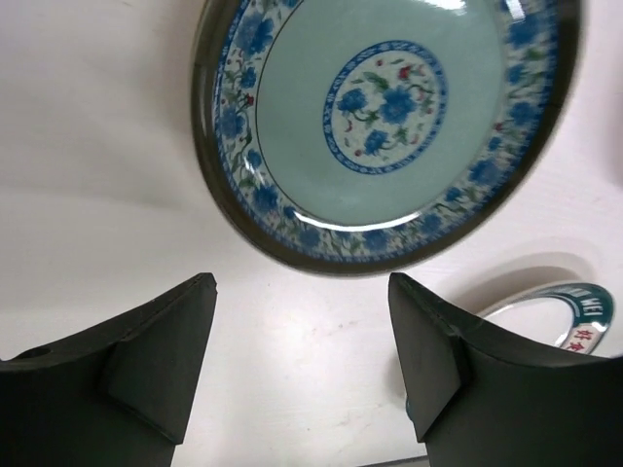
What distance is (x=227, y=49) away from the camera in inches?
4.58

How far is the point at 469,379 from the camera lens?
2.83 inches

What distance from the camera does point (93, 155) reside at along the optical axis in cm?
13.8

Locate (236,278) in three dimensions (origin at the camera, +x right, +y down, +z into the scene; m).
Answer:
(-0.039, 0.020, 0.192)

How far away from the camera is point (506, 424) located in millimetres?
61

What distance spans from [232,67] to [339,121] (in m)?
0.046

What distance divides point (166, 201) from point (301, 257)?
0.061 metres

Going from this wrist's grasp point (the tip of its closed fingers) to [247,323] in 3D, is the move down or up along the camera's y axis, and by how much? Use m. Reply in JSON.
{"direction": "down", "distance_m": 0.031}

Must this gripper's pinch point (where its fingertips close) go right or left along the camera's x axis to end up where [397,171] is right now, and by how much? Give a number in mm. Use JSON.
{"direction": "right", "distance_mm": 43}

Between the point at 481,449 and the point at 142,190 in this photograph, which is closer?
the point at 481,449

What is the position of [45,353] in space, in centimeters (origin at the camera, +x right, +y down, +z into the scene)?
(-5.2, 2.2, 7.3)

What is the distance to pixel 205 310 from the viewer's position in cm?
13.7

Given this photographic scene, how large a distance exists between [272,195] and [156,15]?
72 millimetres

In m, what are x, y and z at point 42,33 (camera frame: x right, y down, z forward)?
(-0.082, -0.062, 0.114)

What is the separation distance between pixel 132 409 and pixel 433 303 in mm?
79

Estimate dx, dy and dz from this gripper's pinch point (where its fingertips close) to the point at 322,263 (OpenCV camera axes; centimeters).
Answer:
(1.0, -0.5, 2.4)

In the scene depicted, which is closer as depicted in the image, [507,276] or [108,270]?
[108,270]

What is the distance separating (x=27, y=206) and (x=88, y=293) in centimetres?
4.8

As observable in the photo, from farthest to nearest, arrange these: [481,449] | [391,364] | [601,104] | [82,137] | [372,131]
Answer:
[391,364], [601,104], [372,131], [82,137], [481,449]

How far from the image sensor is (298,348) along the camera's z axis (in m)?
0.240

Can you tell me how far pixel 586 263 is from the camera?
0.272 m

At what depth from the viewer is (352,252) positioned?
18.0cm

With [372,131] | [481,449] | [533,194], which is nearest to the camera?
[481,449]

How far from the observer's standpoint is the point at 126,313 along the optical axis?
100 millimetres

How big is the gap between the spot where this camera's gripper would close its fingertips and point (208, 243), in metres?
0.052

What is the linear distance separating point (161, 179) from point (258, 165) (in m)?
0.040
